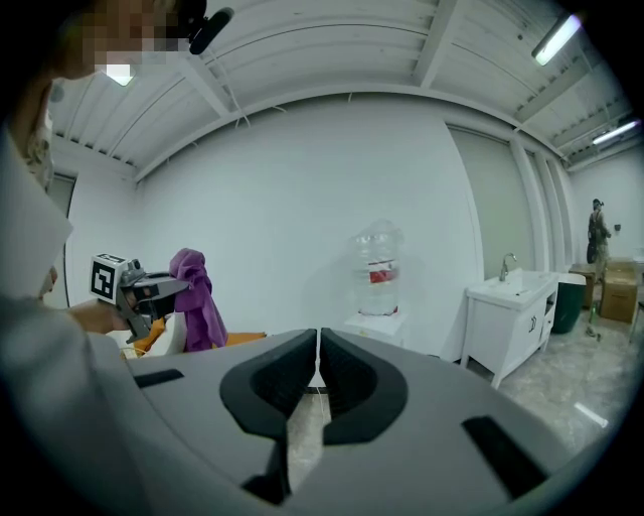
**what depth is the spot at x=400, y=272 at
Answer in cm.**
106.7 cm

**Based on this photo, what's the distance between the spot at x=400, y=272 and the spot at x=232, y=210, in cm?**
148.2 cm

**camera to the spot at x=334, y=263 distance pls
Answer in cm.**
110.7 cm

